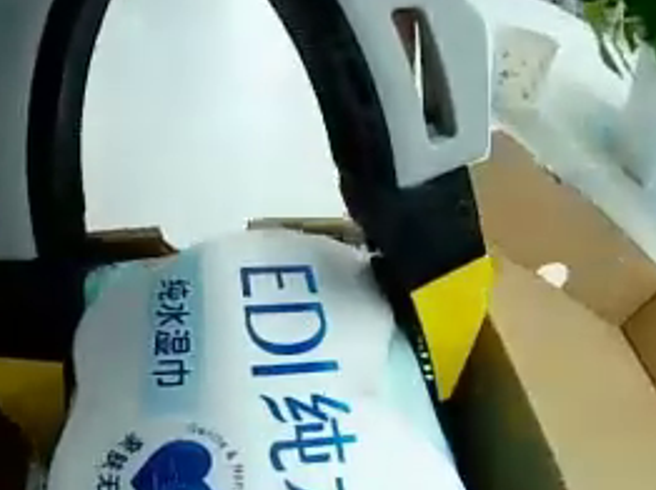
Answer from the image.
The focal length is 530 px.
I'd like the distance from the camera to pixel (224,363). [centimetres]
Roughly 9.8 cm.

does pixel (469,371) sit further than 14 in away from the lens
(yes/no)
No

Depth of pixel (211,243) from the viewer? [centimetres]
Roughly 12.5 cm.

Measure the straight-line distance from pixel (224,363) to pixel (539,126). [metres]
The distance is about 0.494 m.

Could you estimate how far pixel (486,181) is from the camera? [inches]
Maybe 7.1 in.

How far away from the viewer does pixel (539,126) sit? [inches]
I'd estimate 19.9 in.

